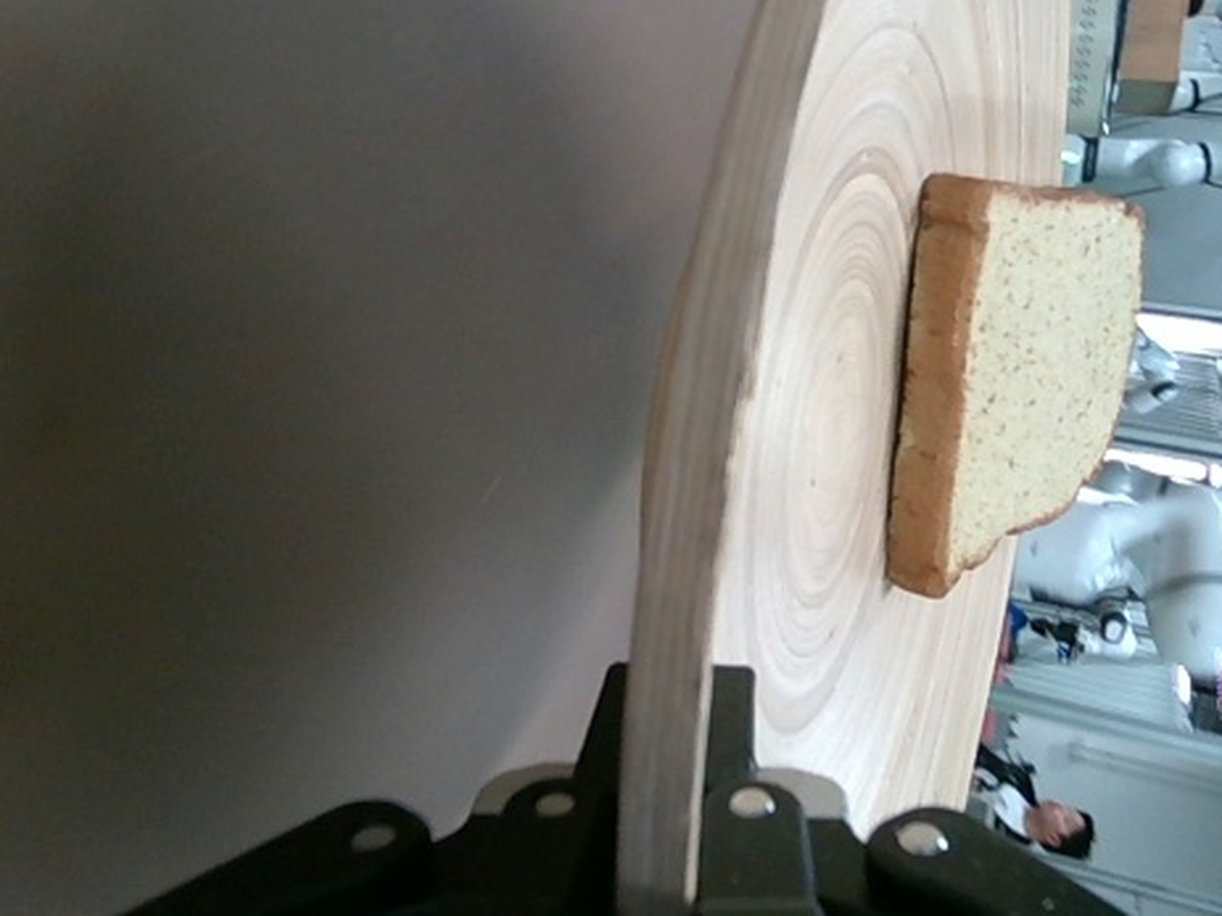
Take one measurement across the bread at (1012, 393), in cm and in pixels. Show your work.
Actual size ≈ 9.9 cm
Edge pixels: (994, 550), (1038, 188)
Size in pixels = sqrt((1038 - 994)^2 + (550 - 188)^2) = 365 px
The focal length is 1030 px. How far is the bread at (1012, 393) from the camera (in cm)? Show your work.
Distance = focal length * actual size / size in pixels = 1030 * 9.9 / 365 = 27.9 cm
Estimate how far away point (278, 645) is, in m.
0.27
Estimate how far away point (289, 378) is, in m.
0.26
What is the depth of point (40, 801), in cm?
21.0
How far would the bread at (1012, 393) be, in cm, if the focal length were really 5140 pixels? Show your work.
Distance = focal length * actual size / size in pixels = 5140 * 9.9 / 365 = 139.4 cm
